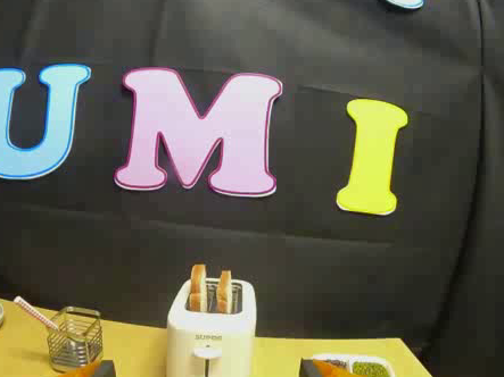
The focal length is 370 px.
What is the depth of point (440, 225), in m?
0.791
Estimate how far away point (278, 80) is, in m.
0.757
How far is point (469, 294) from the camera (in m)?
0.763
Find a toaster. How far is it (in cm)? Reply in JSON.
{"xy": [211, 336], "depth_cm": 44.5}
